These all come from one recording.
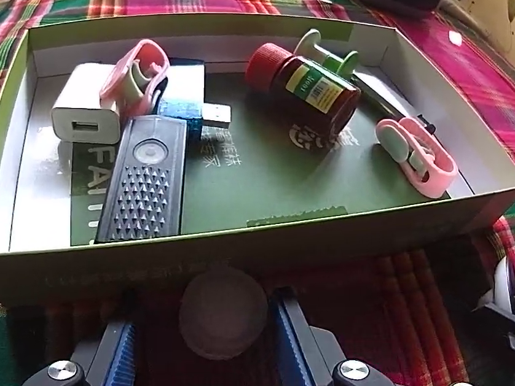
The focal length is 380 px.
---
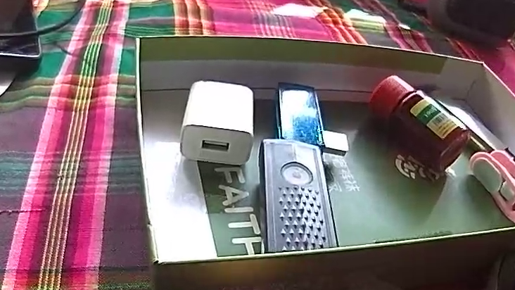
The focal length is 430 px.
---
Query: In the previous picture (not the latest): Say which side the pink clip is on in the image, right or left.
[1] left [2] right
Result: [1] left
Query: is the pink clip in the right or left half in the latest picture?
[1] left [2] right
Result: [2] right
